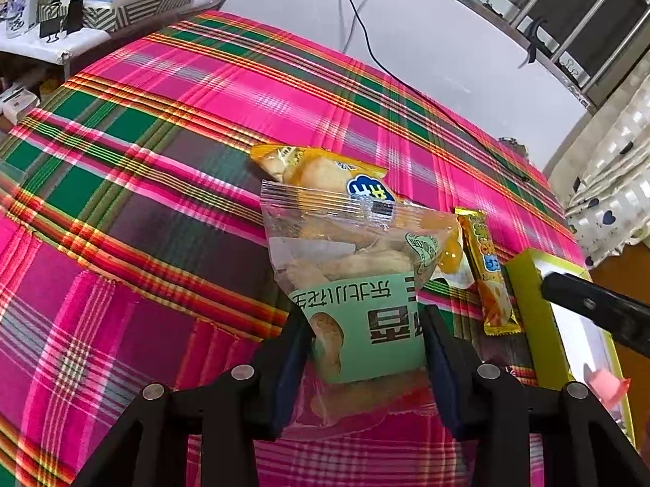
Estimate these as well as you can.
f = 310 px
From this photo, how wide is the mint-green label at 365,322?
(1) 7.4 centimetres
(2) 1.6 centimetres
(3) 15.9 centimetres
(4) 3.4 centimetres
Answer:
(4)
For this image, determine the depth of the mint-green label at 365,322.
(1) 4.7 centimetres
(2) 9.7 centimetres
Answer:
(2)
